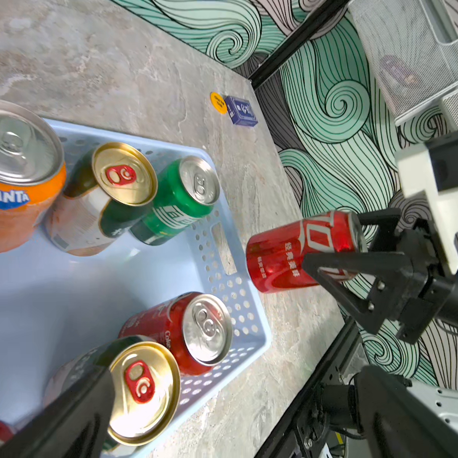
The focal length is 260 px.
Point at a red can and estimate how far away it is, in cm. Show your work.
Location: (293, 253)
Edge pixels: (248, 270), (359, 237)
Span in the image = sqrt((359 - 248)^2 + (270 - 237)^2) = 116 px
Real span: about 11.3 cm
Depth = focal length * real span / span in the image = 260 * 11.3 / 116 = 25.3 cm
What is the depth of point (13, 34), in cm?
29.9
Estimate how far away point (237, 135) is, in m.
0.60
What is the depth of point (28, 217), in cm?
17.8
